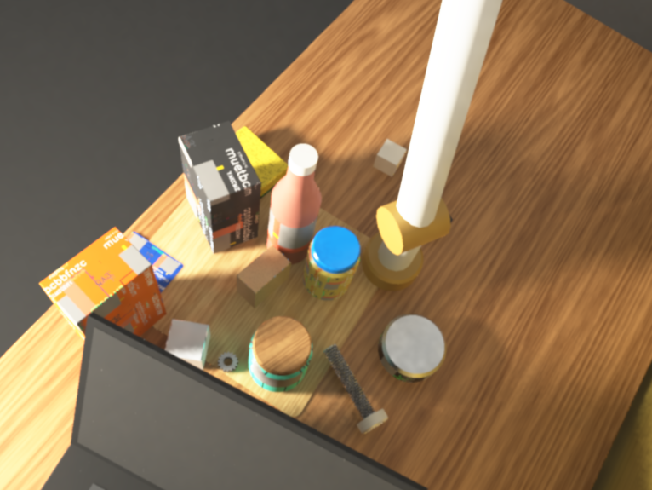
Q: From where the camera is, is the gear at x=225, y=357 the more distant one compared to the box at x=107, y=286?
A: yep
Q: Find the real distance, not the image one, between the block at x=189, y=341 and the box at x=107, y=286. Report lengths in cm.
A: My estimate is 14.5 centimetres.
Q: The surface at x=500, y=13 — depth, in cm?
A: Estimated at 115.1 centimetres.
Q: I'd like the distance from the camera to the block at x=189, y=341. Report lengths in cm.
A: Approximately 79.6 centimetres.
